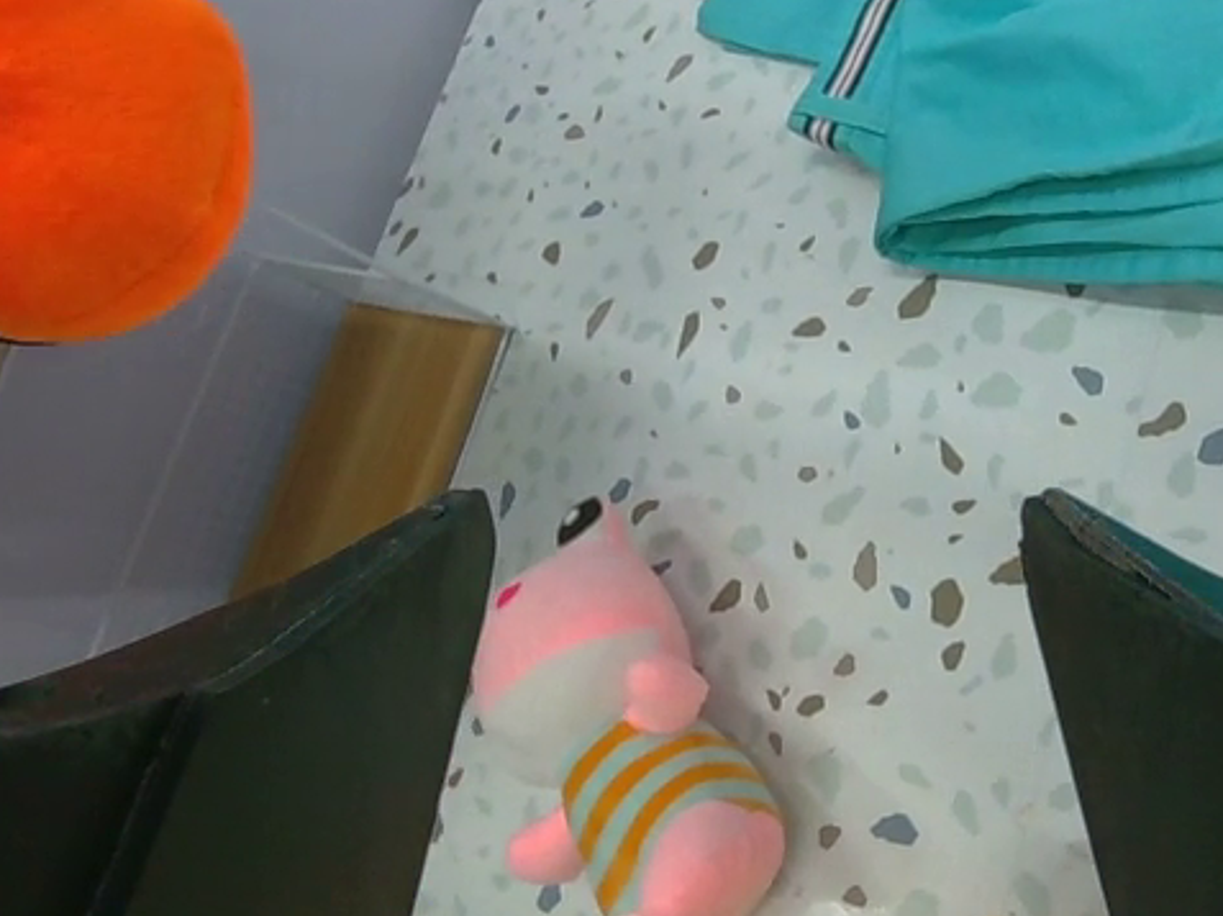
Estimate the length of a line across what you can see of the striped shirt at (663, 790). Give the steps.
True size ≈ 7.0 cm
Endpoints: (580, 846), (732, 745)
Size in pixels = √((732 - 580)² + (846 - 745)²) = 182 px
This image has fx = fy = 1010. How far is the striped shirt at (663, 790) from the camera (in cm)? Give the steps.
Depth = focal length · true size / size in pixels = 1010 · 7.0 / 182 = 38.8 cm
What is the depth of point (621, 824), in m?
0.380
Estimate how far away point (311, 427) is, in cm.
71.3
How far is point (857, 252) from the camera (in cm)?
49.2
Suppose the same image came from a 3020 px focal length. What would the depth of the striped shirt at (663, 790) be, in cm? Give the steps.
Depth = focal length · true size / size in pixels = 3020 · 7.0 / 182 = 116.2 cm
